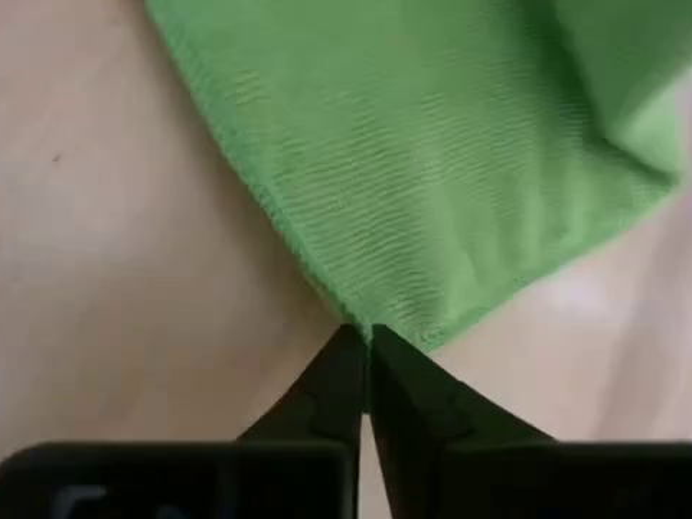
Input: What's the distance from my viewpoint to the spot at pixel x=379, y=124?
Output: about 125 millimeters
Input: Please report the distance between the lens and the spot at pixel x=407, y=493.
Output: about 79 millimeters
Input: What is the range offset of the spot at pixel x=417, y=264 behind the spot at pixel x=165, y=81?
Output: about 23 millimeters
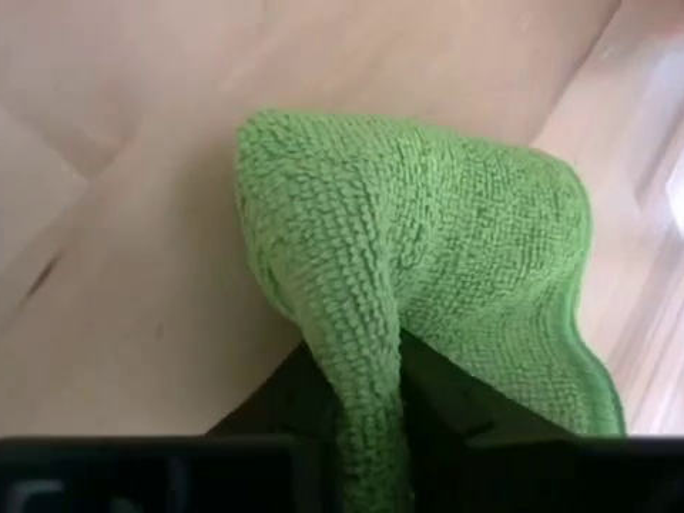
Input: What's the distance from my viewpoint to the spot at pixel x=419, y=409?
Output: about 77 millimeters
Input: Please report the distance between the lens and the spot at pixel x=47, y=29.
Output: about 78 millimeters
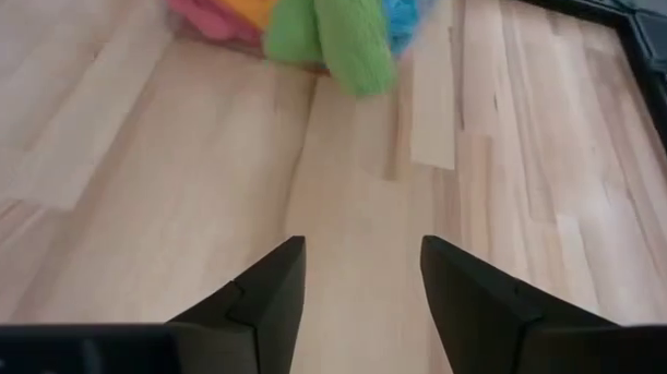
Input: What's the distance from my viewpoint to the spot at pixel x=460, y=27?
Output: about 418 millimeters
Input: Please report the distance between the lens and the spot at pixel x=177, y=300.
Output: about 219 millimeters
